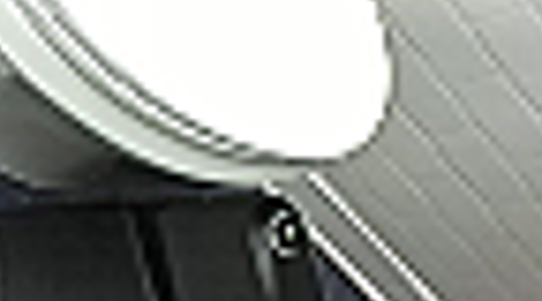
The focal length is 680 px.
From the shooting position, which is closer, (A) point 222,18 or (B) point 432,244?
(A) point 222,18

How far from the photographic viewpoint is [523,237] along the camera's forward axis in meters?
1.082

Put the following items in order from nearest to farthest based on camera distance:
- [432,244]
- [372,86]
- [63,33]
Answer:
[63,33] → [372,86] → [432,244]

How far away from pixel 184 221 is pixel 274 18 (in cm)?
25.9

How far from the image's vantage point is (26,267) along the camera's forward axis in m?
0.662

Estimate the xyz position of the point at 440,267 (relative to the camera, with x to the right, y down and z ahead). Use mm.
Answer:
(291, 202, 1225)

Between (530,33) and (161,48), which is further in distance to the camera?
(530,33)

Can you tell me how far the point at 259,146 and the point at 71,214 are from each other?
258mm

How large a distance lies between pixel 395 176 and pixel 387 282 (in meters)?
0.305

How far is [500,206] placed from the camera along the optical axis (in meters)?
1.055

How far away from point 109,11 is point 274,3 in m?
0.186

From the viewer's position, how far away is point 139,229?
0.760 metres

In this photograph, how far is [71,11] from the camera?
49.0 centimetres

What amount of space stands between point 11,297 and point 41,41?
0.895 ft

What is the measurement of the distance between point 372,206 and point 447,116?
0.272 metres

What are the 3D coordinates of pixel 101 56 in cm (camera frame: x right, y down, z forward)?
(-13.1, -7.3, 51.0)

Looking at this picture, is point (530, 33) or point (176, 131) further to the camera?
point (530, 33)

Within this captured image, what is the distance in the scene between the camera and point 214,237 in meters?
0.778

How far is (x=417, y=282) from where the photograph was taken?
1.289 m

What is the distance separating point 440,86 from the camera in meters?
0.930

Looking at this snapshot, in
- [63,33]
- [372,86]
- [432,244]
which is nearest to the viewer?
[63,33]

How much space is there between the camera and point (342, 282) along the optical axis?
132.4cm

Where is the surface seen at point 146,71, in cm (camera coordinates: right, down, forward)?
(-9.8, -6.2, 52.3)
